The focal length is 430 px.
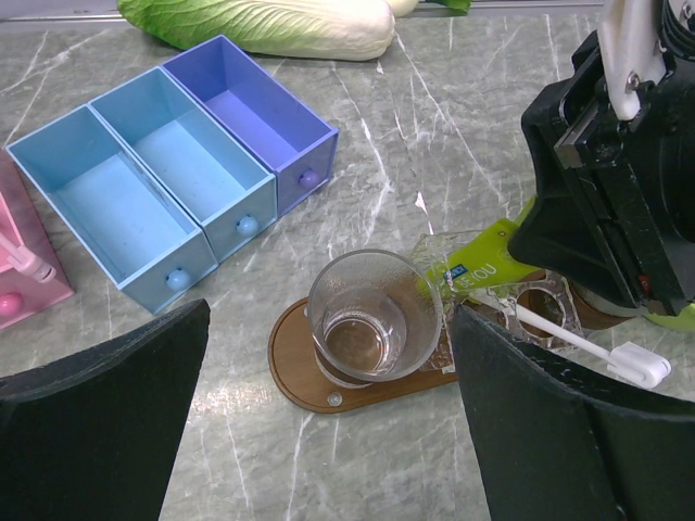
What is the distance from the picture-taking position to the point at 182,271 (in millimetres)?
351

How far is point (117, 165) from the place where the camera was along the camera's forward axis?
16.72 inches

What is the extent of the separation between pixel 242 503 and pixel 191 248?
203mm

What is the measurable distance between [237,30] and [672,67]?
1.459 ft

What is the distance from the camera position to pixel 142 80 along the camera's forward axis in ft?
1.29

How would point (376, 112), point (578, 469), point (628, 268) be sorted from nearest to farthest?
point (578, 469) < point (628, 268) < point (376, 112)

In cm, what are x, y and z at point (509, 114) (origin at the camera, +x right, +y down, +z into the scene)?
(20.3, -18.4, 52.3)

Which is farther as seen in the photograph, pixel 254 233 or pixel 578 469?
pixel 254 233

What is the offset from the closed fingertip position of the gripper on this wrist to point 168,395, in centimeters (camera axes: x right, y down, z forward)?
(-4.3, 1.9, -3.3)

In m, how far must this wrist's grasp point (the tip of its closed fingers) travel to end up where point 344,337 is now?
0.21

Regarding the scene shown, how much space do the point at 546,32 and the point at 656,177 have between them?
0.58 m

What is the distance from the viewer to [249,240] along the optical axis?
411 millimetres

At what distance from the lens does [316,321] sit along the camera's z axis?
0.891ft

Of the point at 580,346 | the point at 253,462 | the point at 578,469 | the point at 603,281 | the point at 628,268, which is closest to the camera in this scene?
the point at 578,469

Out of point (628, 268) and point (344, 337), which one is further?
point (344, 337)

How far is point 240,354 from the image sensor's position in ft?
1.22

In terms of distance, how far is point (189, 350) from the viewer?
0.432 ft

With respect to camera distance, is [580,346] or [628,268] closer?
[628,268]

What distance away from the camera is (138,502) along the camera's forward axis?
0.10 m

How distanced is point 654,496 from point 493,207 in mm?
437

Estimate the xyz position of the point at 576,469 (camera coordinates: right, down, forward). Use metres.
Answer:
(0.037, 0.033, 0.068)

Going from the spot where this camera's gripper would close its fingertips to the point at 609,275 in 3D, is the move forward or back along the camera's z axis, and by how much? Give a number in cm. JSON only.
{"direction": "forward", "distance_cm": 4.1}

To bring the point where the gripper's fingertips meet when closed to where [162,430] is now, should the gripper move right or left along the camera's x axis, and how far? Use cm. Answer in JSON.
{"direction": "left", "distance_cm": 4.3}

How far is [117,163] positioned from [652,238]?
1.467ft

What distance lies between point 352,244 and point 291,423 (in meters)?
0.18

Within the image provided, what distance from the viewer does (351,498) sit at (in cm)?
33.7

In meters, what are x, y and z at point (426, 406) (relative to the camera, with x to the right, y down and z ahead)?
(0.070, 0.126, 0.372)
